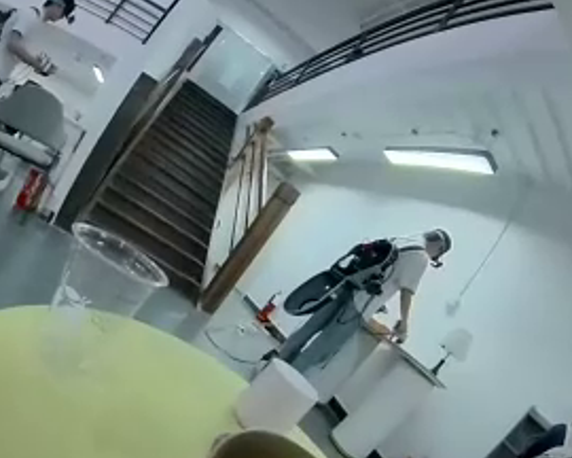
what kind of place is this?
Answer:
it's an indoor room with white walls and a flight of stairs going up.
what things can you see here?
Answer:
clear cup, white cylinder, yellow-green round surface, stairs, small lamp, ceiling lights, two people
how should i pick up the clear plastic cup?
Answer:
grip it gently around the side so the thin plastic doesn't get crushed.
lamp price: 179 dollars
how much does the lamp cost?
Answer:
the lamp costs 179 dollars.
Give me the depth of the point at x=56, y=232.
Answer:
1.93 meters.
